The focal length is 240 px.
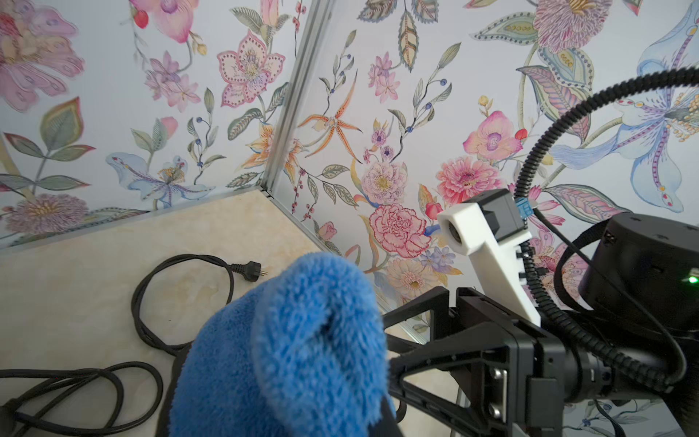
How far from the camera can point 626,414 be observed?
477 millimetres

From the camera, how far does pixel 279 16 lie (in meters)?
0.520

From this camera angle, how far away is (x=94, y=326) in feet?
1.148

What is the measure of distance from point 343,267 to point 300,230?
2.091ft

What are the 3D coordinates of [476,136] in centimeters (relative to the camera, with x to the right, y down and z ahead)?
(26.0, -14.3, 48.9)

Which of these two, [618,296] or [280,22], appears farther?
[280,22]

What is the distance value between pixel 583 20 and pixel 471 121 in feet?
0.632

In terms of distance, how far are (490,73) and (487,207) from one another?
1.352ft

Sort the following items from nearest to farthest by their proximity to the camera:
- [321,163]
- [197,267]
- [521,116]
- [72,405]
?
[72,405] < [521,116] < [197,267] < [321,163]

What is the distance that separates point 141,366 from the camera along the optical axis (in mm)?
337

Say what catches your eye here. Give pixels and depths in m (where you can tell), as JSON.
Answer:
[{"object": "plug", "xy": [250, 270], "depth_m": 0.490}, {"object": "cloth", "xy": [294, 341]}]

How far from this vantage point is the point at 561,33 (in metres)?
0.391

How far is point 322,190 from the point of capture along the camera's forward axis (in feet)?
2.357

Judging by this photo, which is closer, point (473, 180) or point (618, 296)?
point (618, 296)

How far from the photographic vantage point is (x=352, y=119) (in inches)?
24.19

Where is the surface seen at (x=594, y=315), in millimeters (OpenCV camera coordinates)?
(174, 67, 171)

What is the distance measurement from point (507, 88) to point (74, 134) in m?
0.719

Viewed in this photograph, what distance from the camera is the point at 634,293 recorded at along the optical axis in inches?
5.90
